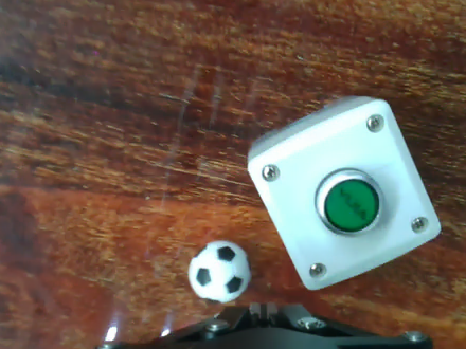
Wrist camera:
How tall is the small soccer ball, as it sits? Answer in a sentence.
Its top is 2.1 centimetres up.
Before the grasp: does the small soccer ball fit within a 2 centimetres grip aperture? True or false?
False
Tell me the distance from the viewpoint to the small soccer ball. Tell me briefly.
Close to 28.1 centimetres.
